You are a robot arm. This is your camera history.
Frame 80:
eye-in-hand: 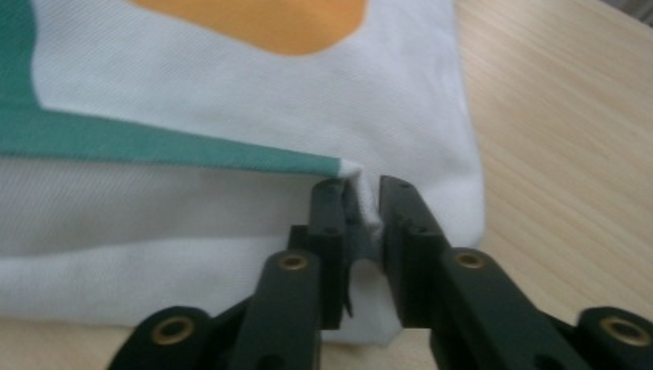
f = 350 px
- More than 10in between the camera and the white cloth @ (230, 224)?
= no
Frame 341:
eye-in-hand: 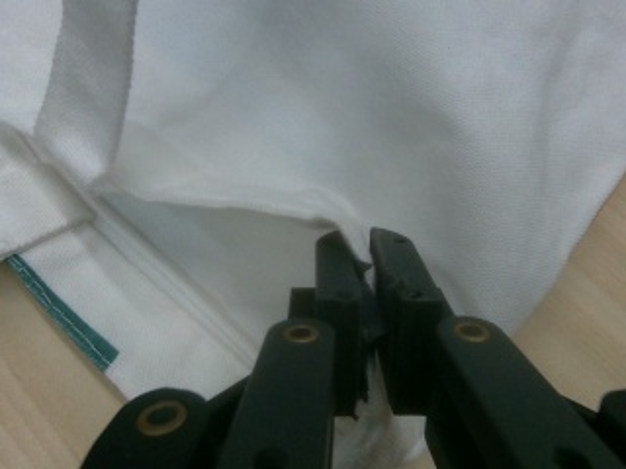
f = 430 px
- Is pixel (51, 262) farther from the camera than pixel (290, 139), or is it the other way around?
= pixel (290, 139)
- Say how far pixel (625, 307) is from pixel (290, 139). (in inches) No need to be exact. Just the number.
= 6
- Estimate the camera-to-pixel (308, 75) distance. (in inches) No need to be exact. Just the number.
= 7
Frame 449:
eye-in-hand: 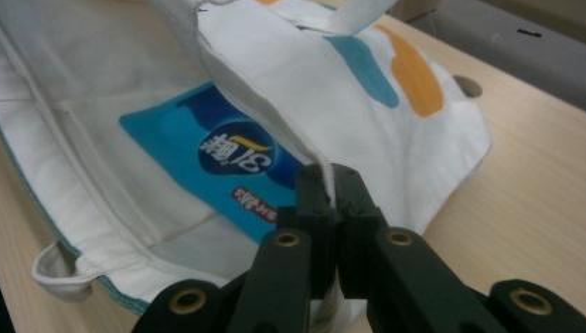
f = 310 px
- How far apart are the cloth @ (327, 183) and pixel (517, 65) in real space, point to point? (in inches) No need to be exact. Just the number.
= 80
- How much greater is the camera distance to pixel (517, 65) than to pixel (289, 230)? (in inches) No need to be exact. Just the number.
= 62
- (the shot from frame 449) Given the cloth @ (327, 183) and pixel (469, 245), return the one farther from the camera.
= pixel (469, 245)
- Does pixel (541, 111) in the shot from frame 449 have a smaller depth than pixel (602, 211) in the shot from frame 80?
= no
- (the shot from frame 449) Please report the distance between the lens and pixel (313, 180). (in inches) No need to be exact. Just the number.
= 4
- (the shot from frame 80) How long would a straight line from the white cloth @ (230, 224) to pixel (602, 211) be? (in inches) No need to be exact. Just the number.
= 8
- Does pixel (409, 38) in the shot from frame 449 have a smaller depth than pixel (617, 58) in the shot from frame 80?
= no
